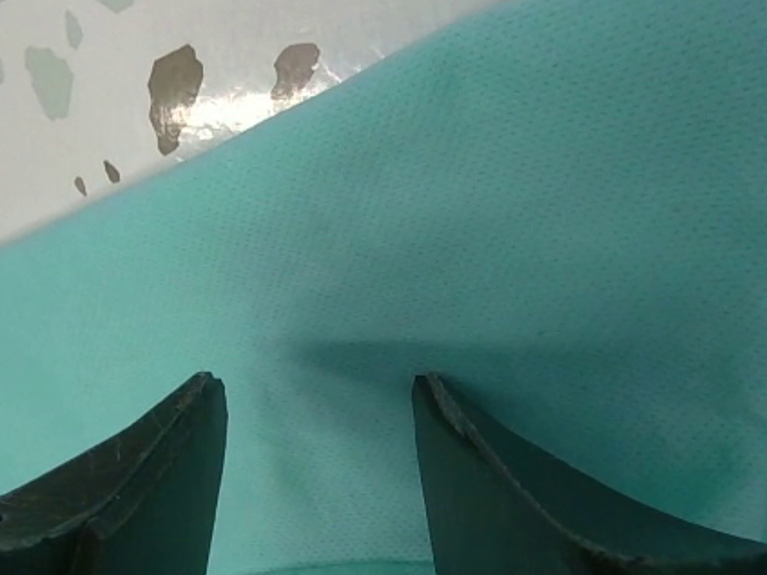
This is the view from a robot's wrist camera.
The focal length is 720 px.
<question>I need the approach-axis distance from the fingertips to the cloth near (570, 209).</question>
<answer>1.0 cm</answer>
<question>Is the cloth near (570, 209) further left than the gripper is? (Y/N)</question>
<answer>N</answer>
